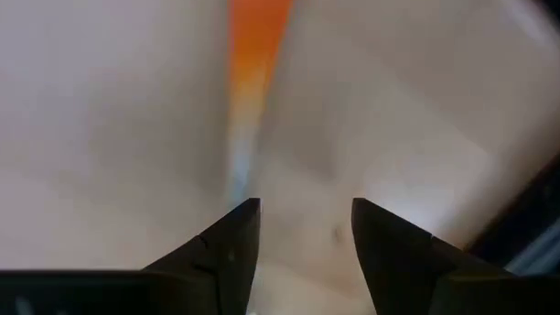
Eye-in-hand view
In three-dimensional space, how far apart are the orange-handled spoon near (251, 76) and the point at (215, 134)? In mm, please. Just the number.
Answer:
23
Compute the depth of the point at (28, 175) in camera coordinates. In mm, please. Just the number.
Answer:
98
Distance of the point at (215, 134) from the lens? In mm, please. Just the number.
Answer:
101
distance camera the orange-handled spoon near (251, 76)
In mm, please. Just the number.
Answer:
94
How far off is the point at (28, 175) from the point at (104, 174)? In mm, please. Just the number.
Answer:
24
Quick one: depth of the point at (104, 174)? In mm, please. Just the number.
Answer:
101
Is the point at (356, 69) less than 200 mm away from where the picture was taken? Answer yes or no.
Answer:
Yes
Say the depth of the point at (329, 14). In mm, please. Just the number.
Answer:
91
